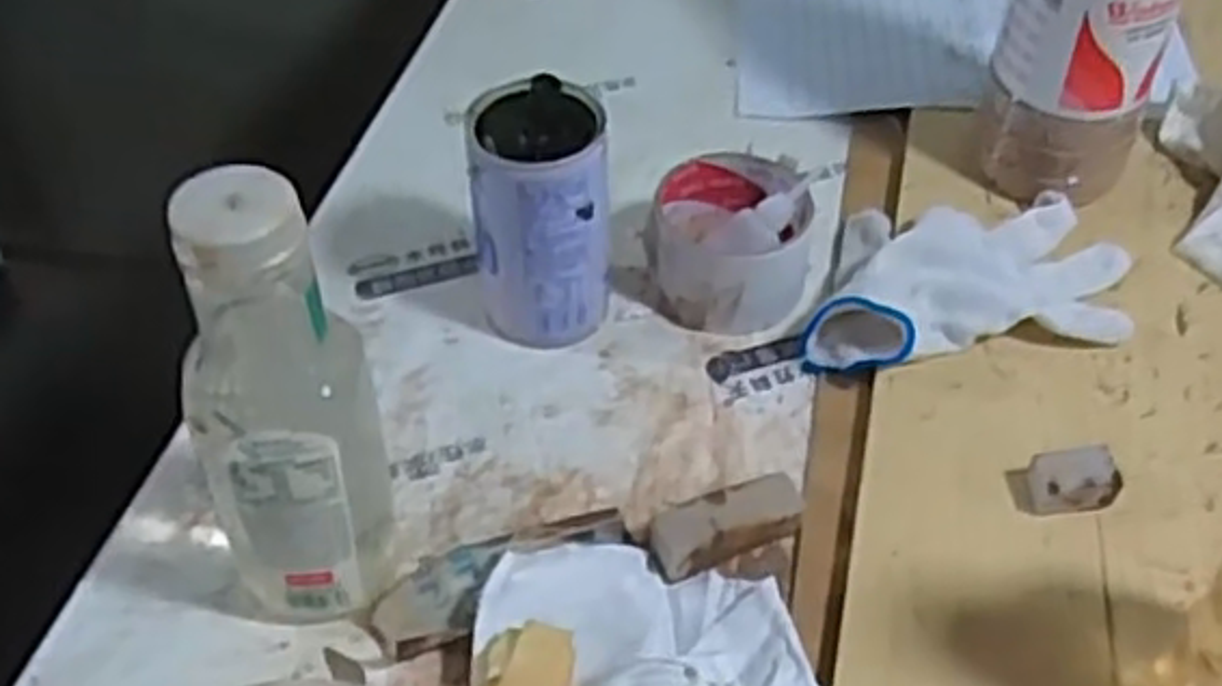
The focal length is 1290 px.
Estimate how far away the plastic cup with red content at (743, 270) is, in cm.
67.5
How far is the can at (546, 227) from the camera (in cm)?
62.0
